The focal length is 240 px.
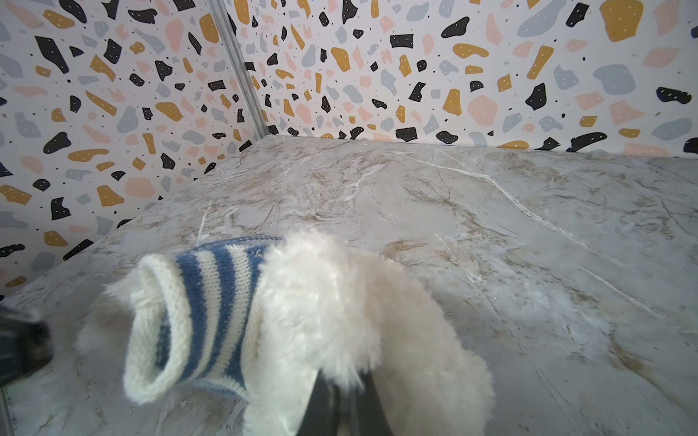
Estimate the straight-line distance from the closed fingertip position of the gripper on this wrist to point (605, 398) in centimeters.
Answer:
24.5

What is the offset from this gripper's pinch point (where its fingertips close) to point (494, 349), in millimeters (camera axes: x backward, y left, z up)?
(-139, -144, -70)

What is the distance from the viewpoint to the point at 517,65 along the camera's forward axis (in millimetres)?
459

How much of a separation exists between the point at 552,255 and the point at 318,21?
656 millimetres

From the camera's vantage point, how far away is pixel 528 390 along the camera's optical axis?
0.206 meters

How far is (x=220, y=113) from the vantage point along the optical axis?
77.4 centimetres

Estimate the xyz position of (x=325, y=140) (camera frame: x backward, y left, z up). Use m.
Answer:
(-0.721, 0.053, 0.205)

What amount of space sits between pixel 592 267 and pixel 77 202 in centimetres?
91.6

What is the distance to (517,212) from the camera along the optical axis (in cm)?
36.2

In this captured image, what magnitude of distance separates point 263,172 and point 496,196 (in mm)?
515

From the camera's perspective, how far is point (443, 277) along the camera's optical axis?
30.3 cm

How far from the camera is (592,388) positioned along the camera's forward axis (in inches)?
7.85

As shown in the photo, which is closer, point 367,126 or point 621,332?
point 621,332

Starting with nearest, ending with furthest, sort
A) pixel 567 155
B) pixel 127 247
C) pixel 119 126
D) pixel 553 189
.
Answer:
pixel 553 189
pixel 567 155
pixel 127 247
pixel 119 126

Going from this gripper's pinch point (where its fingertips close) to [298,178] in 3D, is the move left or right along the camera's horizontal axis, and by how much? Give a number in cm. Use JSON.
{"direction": "left", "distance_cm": 10.3}

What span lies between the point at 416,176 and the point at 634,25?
1.207 feet

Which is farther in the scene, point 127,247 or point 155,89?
point 155,89

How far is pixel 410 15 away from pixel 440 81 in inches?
5.38

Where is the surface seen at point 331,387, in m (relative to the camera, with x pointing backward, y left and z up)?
(-0.071, 0.003, -0.047)

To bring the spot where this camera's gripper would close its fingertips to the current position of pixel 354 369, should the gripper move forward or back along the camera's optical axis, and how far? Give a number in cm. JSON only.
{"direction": "back", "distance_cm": 2.6}

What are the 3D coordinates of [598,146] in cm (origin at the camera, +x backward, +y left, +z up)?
(-45.7, -47.5, 11.9)

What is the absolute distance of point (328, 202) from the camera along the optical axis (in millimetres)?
475

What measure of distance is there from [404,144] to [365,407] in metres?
0.600

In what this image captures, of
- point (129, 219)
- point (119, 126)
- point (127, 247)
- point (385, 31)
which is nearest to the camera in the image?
point (127, 247)

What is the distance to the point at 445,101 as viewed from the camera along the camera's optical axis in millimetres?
556

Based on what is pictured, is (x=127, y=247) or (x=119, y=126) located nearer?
(x=127, y=247)

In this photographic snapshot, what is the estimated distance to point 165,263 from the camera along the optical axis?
10.8 centimetres
